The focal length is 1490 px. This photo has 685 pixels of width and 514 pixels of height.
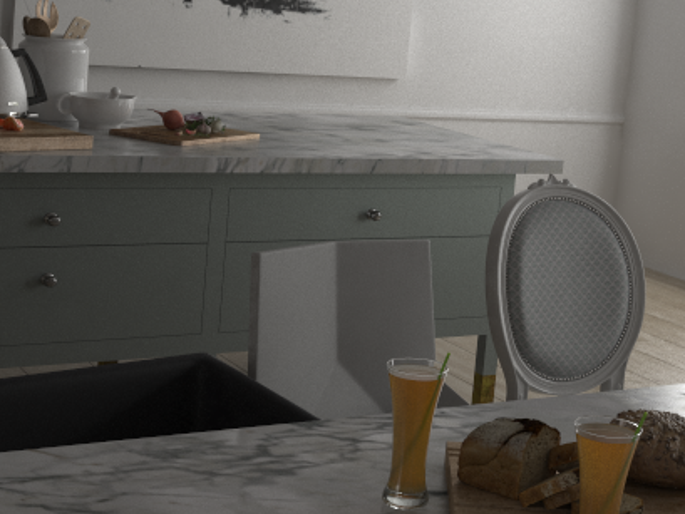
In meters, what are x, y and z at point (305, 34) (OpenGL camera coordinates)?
(-0.14, 0.84, -5.58)

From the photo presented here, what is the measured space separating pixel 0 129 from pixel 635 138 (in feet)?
12.0

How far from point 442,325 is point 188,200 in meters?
0.81

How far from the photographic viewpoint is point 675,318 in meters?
5.39

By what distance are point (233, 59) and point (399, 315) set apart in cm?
311

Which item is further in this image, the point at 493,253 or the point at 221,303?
the point at 221,303

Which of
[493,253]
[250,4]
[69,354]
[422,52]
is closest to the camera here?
[493,253]

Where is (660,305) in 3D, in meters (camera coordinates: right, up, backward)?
(1.21, -0.19, -5.59)

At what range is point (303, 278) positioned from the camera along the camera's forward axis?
2.39 m

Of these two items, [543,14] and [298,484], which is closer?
[298,484]

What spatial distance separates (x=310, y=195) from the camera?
3.66 m

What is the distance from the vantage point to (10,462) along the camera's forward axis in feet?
5.90

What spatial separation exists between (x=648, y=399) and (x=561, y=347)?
1.64 ft

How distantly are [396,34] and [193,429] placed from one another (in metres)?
3.70

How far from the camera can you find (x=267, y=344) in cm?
233

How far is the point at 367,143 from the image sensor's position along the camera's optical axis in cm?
390

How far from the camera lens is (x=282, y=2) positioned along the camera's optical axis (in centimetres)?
551

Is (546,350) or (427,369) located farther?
(546,350)

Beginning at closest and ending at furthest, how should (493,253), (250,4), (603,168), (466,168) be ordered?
(493,253) < (466,168) < (250,4) < (603,168)

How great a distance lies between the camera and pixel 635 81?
6.37 metres

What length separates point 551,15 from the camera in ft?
20.2

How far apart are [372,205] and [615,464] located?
2263mm

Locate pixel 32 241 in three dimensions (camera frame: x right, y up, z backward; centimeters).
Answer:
(-68, 4, -336)
